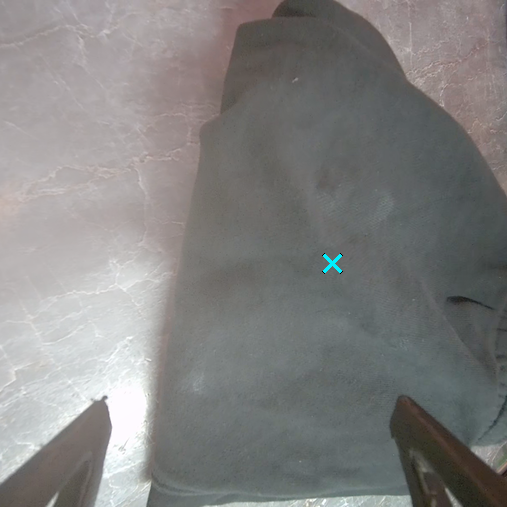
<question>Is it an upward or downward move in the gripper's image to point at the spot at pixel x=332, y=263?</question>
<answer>up</answer>
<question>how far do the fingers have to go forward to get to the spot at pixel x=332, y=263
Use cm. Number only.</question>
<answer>5.3</answer>
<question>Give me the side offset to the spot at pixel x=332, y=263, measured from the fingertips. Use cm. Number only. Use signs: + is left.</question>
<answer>-3.8</answer>
